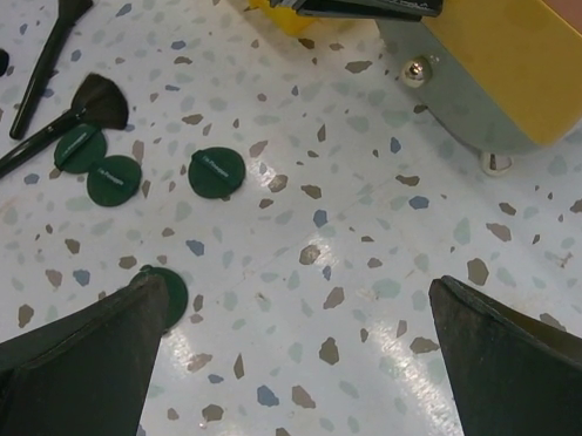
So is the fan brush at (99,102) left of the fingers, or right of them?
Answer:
left
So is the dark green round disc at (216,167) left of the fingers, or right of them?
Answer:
left
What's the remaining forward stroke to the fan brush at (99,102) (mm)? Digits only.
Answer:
300
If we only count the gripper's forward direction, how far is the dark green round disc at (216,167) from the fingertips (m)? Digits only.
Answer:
0.219
